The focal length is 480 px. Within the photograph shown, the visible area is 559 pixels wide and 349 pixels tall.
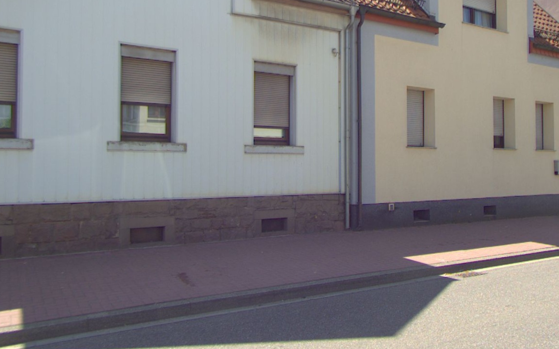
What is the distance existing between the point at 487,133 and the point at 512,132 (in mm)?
1086

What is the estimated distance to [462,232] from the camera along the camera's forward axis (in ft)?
31.4

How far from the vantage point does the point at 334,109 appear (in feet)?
32.4

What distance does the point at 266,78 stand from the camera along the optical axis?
9312 millimetres

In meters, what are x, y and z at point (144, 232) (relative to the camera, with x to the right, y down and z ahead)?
(-2.30, 0.95, 8.19)

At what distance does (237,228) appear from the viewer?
8.83 metres

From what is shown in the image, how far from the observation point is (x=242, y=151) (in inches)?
348

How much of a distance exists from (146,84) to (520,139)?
10141 mm

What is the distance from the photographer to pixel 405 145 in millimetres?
10758

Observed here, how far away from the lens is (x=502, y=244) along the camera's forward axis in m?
8.36

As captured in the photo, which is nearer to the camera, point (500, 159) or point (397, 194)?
point (397, 194)

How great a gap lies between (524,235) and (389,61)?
14.5 feet

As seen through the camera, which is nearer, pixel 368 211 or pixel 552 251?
pixel 552 251

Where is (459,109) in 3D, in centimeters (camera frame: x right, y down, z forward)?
(447, -156, 1171)

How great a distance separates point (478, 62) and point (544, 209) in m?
4.68

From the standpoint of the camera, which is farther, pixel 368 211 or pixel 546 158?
pixel 546 158

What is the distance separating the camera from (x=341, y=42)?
989 centimetres

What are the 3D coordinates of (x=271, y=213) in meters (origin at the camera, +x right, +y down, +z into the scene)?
(-0.15, 0.72, 9.19)

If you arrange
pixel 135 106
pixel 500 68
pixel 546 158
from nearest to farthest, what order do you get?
pixel 135 106 < pixel 500 68 < pixel 546 158

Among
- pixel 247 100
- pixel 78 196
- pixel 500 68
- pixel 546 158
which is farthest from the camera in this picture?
pixel 546 158

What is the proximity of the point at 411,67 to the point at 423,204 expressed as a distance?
10.0 ft

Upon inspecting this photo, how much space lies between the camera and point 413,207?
11.4m

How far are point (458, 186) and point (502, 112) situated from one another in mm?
2874
